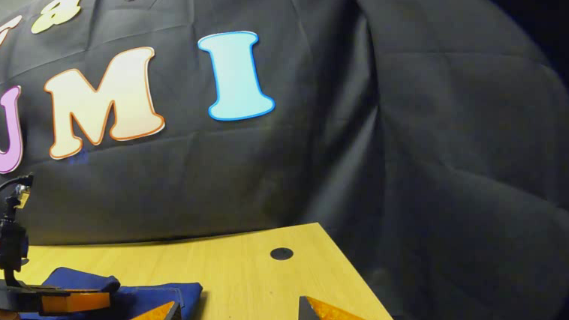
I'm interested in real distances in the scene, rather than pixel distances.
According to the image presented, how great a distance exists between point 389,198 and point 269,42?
2.248 ft

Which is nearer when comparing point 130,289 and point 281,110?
point 130,289

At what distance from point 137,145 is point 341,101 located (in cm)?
59.5

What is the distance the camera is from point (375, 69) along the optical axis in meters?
0.728

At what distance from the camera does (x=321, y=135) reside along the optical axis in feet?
2.294

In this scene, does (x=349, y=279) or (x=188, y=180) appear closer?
(x=349, y=279)

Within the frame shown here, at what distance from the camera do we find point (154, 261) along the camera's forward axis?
0.486 m

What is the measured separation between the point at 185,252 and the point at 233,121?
413 millimetres

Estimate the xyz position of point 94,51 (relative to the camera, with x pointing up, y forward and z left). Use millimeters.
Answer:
(420, 486, 526)

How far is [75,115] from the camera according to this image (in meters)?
0.477

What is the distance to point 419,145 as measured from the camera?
651mm

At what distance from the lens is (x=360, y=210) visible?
79.3 cm

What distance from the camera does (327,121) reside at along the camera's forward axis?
70.0 cm

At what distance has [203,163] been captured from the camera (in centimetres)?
60.0

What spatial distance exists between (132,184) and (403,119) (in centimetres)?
82.7

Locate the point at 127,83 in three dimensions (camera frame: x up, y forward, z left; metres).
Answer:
(0.264, 0.530, 0.407)

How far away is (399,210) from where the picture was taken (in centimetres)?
75.0

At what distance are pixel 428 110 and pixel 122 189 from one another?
0.898 metres

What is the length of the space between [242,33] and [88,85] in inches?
18.65

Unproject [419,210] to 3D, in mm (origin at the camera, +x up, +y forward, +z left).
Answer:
(-155, 670, -444)

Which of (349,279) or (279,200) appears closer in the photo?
(349,279)
